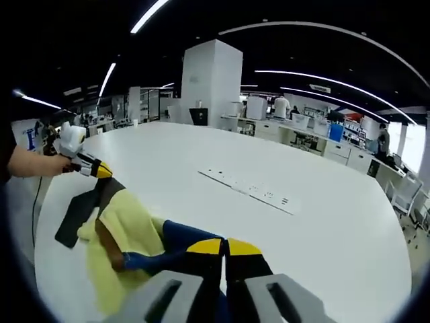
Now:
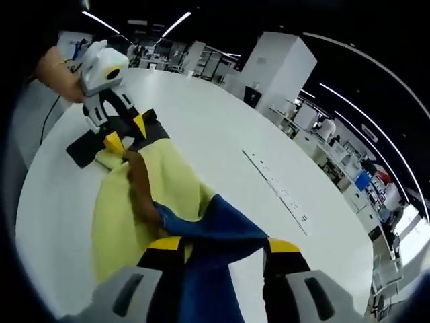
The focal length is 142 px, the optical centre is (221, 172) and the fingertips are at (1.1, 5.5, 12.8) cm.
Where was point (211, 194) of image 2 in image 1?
[162, 223]
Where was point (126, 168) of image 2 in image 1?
[97, 235]
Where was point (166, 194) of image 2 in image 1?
[131, 241]
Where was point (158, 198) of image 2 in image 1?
[126, 248]
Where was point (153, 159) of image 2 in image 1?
[111, 219]
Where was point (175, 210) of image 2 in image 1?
[144, 252]
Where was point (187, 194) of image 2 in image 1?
[146, 233]
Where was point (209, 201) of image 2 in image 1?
[162, 230]
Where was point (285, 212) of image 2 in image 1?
[260, 206]
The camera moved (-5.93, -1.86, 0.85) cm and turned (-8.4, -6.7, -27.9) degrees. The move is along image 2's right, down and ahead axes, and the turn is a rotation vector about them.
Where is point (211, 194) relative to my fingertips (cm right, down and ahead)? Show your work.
In image 1: (162, 223)
Lens distortion: too large to triangulate
Depth ≈ 17.3 cm
Right of the camera = (x - centre x) × depth / focal length = (211 - 221) × 17.3 / 142 = -1.2 cm
Down from the camera = (y - centre y) × depth / focal length = (194 - 172) × 17.3 / 142 = 2.7 cm
From the fingertips = (right, down, depth) - fingertips = (-1.2, 2.7, 17.3) - (1.1, 5.5, 12.8) = (-2.3, -2.8, 4.5) cm
Between the fingers? no
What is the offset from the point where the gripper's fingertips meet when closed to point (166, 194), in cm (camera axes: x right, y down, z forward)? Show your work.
In image 1: (131, 241)
Lens distortion: too large to triangulate
Depth ≈ 15.7 cm
Right of the camera ≈ -6.6 cm
Down from the camera ≈ 2.6 cm
From the fingertips = (right, down, depth) - fingertips = (-6.6, 2.6, 15.7) - (1.1, 5.5, 12.8) = (-7.7, -2.9, 2.9) cm
Between the fingers? no
